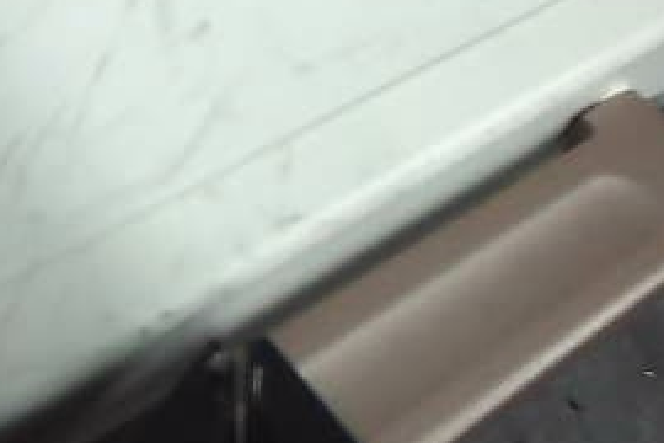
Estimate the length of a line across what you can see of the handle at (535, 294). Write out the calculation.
Physical size: about 2.3 cm
Endpoints: (471, 209), (574, 347)
Size in the image = sqrt((574 - 471)^2 + (347 - 209)^2) = 172 px
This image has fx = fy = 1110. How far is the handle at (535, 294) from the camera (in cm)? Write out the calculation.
Depth = focal length * physical size / size in the image = 1110 * 2.3 / 172 = 14.8 cm
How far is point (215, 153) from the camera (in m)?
0.138
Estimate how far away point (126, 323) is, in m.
0.124
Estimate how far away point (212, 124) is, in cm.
14.0
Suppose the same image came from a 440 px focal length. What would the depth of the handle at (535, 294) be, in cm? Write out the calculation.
Depth = focal length * physical size / size in the image = 440 * 2.3 / 172 = 5.9 cm
